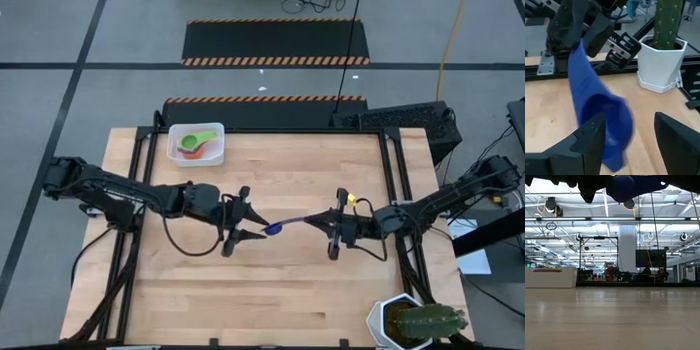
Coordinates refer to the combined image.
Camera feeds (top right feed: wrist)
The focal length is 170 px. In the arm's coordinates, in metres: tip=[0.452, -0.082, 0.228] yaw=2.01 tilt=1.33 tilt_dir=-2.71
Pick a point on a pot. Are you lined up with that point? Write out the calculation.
Pot: pixel (662, 64)
Where the gripper would land if lowered straight down: (628, 134)
Offset right in the picture ≈ 0.124 m
Offset up in the picture ≈ 0.344 m
Picture right, in the arm's axes = (cos(yaw), sin(yaw)) = (cos(2.01), sin(2.01)) = (-0.425, 0.905)
Picture up, in the arm's axes = (-sin(yaw), cos(yaw)) = (-0.905, -0.425)
Move = offset right × picture right + offset up × picture up = 0.124 × (-0.425, 0.905) + 0.344 × (-0.905, -0.425) = (-0.364, -0.034) m
Goal = tip + move = (0.452, -0.082) + (-0.364, -0.034) = (0.088, -0.116) m
Distance to move = √((-0.364)² + (-0.034)²) = 0.366 m
Lined up (within 0.02 m)? 0.366 ≥ 0.02, so no
